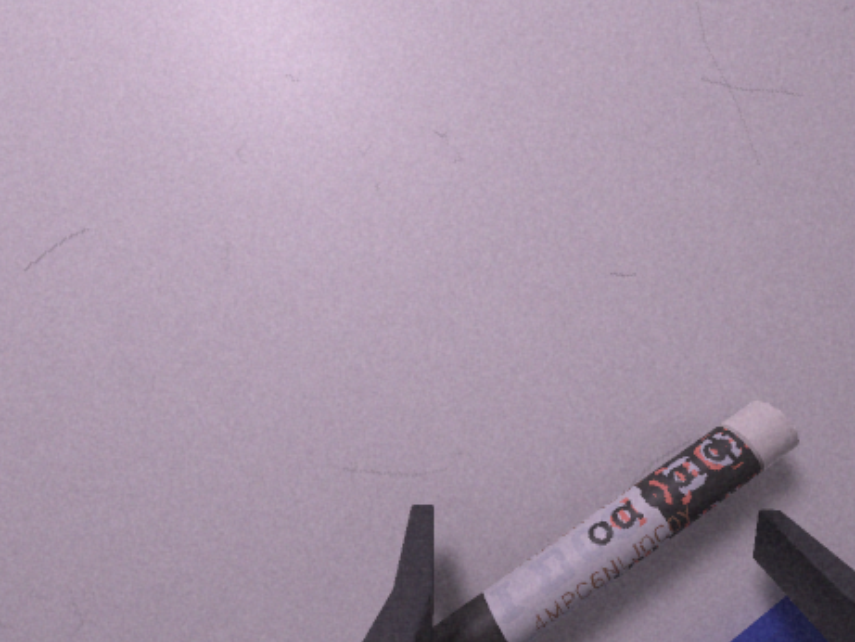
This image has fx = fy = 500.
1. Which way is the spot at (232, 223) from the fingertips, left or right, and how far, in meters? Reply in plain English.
I'd say 0.087 m to the left.
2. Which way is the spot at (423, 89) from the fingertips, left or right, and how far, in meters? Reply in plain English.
I'd say 0.038 m to the left.
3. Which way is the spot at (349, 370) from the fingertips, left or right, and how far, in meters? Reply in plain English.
I'd say 0.056 m to the left.
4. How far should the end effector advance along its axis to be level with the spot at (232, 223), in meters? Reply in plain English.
Something like 0.032 m.
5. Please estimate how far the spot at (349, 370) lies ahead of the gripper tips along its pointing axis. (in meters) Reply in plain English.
Looks like 0.020 m.
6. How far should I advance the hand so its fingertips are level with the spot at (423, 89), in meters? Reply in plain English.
0.047 m in the pointing direction.
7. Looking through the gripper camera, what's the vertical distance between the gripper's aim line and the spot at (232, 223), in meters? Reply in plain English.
Go 0.065 m up.
